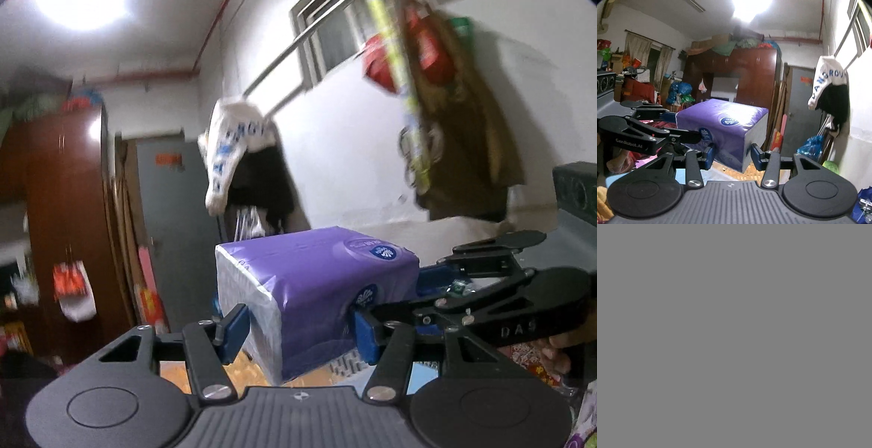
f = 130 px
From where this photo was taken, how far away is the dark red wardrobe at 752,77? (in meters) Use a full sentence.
In camera coordinates, the dark red wardrobe at 752,77 has a depth of 2.54 meters.
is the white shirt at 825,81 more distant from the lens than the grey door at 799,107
No.
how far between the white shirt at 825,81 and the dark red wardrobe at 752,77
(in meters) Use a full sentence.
The white shirt at 825,81 and the dark red wardrobe at 752,77 are 1.75 meters apart.
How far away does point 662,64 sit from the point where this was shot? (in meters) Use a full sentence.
Measured from the camera, point 662,64 is 3.22 meters away.
